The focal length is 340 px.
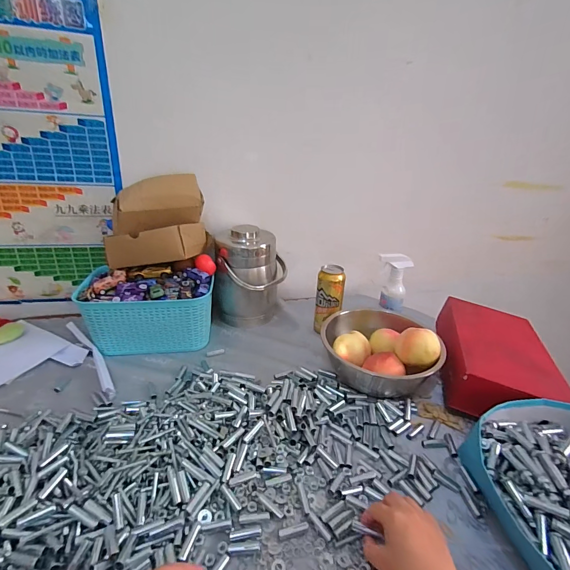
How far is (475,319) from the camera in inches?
28.43

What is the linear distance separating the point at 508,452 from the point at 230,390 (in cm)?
42.2

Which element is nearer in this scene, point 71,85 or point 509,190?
point 71,85

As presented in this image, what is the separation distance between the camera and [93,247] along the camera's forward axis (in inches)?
33.48

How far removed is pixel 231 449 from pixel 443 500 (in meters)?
0.313

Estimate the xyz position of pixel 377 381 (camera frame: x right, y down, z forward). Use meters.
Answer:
(0.171, 0.179, 0.626)

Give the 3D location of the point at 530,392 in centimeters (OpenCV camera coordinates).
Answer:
(39.5, 17.4, 54.4)

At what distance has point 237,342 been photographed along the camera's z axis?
802 millimetres

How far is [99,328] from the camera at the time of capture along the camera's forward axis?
27.53 inches

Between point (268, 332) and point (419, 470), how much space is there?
45.0 centimetres

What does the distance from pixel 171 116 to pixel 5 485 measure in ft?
2.516

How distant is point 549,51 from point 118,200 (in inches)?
48.17

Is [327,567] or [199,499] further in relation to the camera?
[199,499]

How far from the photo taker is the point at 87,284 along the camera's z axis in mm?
737

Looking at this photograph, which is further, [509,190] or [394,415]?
[509,190]

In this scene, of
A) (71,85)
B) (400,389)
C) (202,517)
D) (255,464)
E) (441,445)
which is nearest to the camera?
(202,517)

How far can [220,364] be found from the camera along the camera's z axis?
729mm

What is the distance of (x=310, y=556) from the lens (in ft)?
1.332

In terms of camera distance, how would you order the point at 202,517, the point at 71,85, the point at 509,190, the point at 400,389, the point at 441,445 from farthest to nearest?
the point at 509,190 → the point at 71,85 → the point at 400,389 → the point at 441,445 → the point at 202,517

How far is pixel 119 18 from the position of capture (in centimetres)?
67.1

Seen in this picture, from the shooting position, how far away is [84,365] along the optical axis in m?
0.711

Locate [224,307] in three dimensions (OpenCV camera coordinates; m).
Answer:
(-0.151, 0.057, 0.847)

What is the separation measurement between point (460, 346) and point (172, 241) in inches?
23.80
